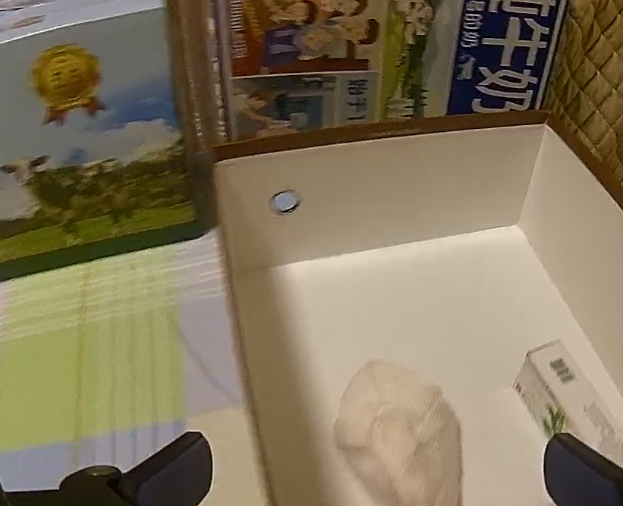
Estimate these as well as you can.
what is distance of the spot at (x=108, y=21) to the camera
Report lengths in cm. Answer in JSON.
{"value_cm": 31.8}
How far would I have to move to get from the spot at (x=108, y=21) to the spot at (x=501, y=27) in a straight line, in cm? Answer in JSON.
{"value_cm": 29.3}
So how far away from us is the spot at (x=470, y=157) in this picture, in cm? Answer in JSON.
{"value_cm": 39.4}
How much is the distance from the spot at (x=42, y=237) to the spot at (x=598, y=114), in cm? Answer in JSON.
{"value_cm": 55.2}
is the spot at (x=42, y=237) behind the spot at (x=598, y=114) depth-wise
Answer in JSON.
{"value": false}
